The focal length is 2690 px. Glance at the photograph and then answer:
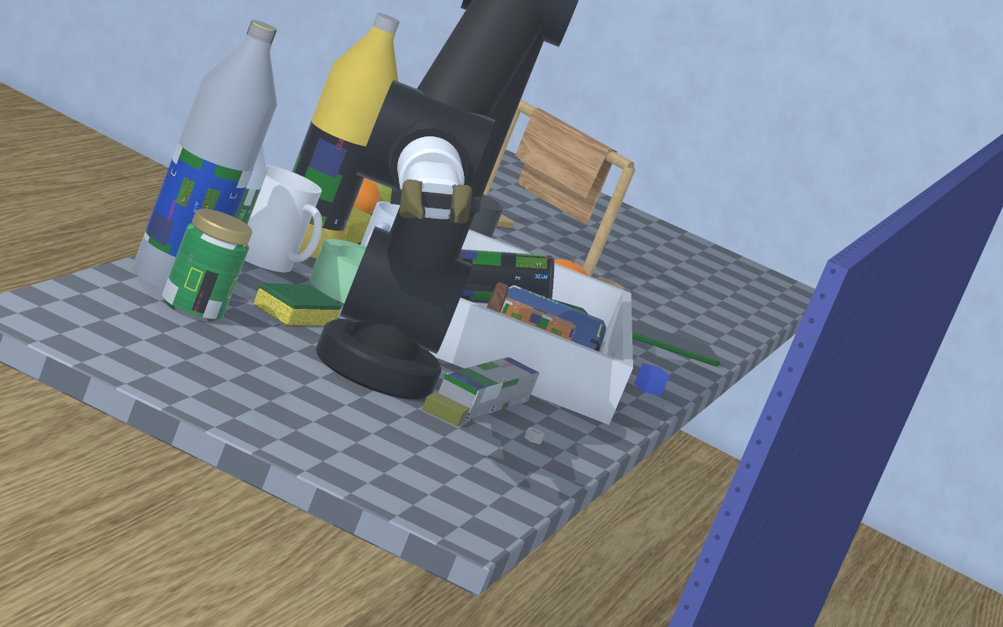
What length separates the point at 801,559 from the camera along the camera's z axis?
347.4 cm

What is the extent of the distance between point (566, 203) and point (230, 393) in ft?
3.85

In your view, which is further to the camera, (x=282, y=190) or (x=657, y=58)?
(x=657, y=58)

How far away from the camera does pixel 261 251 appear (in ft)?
10.58

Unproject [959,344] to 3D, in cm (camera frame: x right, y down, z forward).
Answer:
(97.6, 6.6, 572.5)

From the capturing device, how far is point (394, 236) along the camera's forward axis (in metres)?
2.94

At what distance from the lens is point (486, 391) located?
297.0 cm

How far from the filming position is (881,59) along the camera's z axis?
5744mm

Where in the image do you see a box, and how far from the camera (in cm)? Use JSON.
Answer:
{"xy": [490, 385], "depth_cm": 297.8}

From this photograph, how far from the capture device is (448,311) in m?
2.92

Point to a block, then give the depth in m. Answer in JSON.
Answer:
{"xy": [446, 408], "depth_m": 2.922}

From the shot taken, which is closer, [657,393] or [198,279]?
[198,279]

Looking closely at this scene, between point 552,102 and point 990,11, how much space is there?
3.316 feet

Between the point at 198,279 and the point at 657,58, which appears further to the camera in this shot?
the point at 657,58

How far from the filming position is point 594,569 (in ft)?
15.94

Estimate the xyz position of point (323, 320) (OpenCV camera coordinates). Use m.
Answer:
(-0.205, 0.009, 3.083)

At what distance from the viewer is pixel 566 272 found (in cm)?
349.7

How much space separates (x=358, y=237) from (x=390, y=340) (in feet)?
1.84

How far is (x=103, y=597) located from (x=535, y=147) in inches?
35.60
